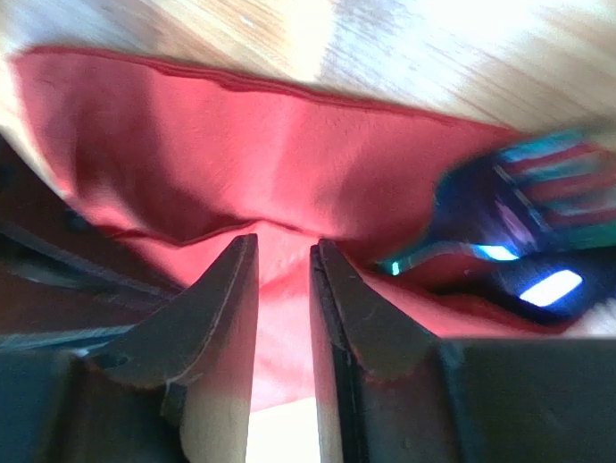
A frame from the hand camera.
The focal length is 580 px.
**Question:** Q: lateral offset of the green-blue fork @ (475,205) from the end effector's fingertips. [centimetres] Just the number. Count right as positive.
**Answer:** 4.2

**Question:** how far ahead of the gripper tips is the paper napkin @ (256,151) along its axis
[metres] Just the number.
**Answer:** 0.028

